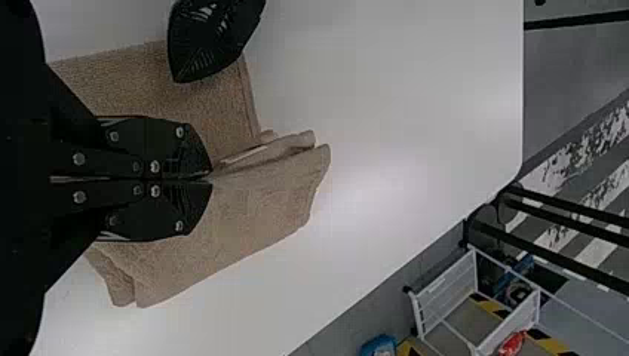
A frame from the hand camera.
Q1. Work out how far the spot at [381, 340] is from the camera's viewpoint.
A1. Estimated at 1.878 m.

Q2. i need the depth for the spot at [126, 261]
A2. It's roughly 0.272 m from the lens.

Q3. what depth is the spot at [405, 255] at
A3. About 0.534 m from the camera.

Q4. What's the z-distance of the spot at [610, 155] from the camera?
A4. About 3.041 m from the camera.

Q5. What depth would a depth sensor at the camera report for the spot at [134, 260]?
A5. The camera is 0.275 m from the spot at [134, 260].

